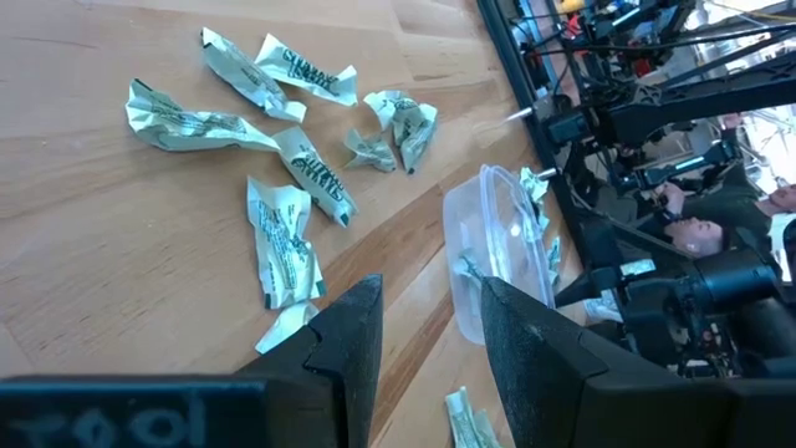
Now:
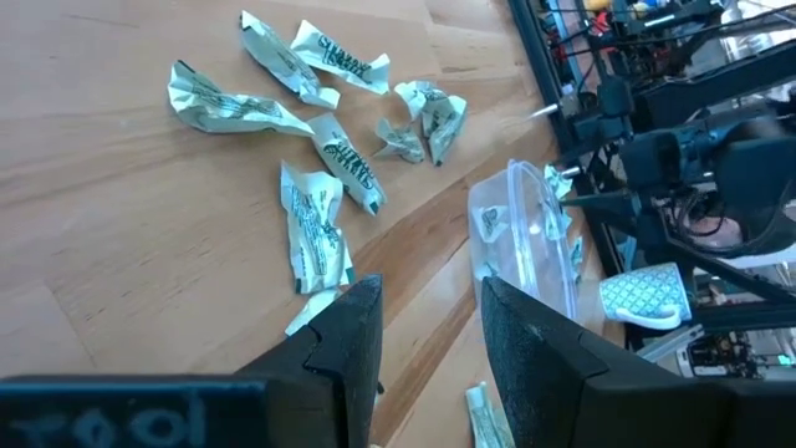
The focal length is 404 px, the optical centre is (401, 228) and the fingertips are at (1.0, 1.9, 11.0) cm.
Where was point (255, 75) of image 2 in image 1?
[218, 91]
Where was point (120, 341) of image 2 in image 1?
[78, 368]
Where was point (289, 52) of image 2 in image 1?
[252, 67]
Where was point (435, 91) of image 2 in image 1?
[405, 100]
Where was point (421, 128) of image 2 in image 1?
[392, 137]
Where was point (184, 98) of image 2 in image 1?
[143, 118]
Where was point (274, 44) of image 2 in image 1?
[236, 59]
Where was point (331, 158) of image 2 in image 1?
[299, 172]
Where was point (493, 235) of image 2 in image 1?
[468, 240]
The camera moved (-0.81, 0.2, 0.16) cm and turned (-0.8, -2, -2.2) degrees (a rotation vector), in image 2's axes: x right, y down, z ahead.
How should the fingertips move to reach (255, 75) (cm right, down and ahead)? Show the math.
Match in image 1: (218, 91)
Lens distortion: small
With the camera's turn undone = (218, 91) rotated by (0.8, 2, 2.2) degrees = (239, 80)
Parallax in x = 239 - 255 = -16 px
Pixels from centre = 239 - 401 = -162 px
Depth = (focal length · move right - pixels from centre · move ahead) / parallax = (404 · (-0.81) - (-162) · 0.16) / (-16) = (-327.24 - (-25.92)) / (-16) = -301.32 / (-16) = 18.8 cm
Right of the camera = (x - centre x) · depth / focal length = (255 - 401) · 18.8 / 404 = -6.8 cm
Down from the camera = (y - centre y) · depth / focal length = (75 - 228) · 18.8 / 404 = -7.1 cm
From the fingertips = (right, down, depth) - fingertips = (-6.8, -7.1, 18.8) - (1.0, 1.9, 11.0) = (-7.8, -9.0, 7.8) cm
Would the fingertips close on that exact spot? no
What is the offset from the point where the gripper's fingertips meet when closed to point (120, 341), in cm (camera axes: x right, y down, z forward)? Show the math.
Match in image 1: (78, 368)
Lens distortion: small
With the camera's turn undone = (78, 368) rotated by (0.8, 2, 2.2) degrees = (97, 346)
Parallax in x = 97 - 120 = -23 px
Pixels from centre = 97 - 401 = -304 px
Depth = (focal length · move right - pixels from centre · move ahead) / parallax = (404 · (-0.81) - (-304) · 0.16) / (-23) = (-327.24 - (-48.64)) / (-23) = -278.6 / (-23) = 12.1 cm
Right of the camera = (x - centre x) · depth / focal length = (120 - 401) · 12.1 / 404 = -8.4 cm
Down from the camera = (y - centre y) · depth / focal length = (341 - 228) · 12.1 / 404 = 3.4 cm
From the fingertips = (right, down, depth) - fingertips = (-8.4, 3.4, 12.1) - (1.0, 1.9, 11.0) = (-9.4, 1.5, 1.1) cm
Would the fingertips close on that exact spot? no
